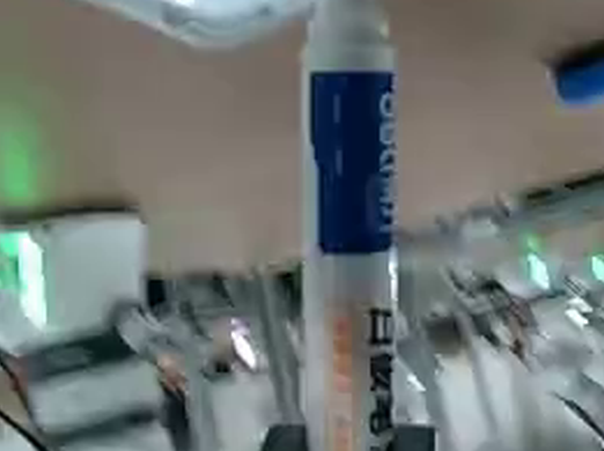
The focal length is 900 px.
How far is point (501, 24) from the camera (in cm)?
60.3
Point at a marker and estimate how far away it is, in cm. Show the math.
Pixel: (348, 54)
Endpoints: (304, 298), (392, 298)
Size in pixels = 392 − 304 = 88 px
Real size ≈ 1.3 cm
Depth = focal length × real size / size in pixels = 900 × 1.3 / 88 = 13.3 cm
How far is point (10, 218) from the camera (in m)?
0.814
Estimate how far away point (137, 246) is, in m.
0.891
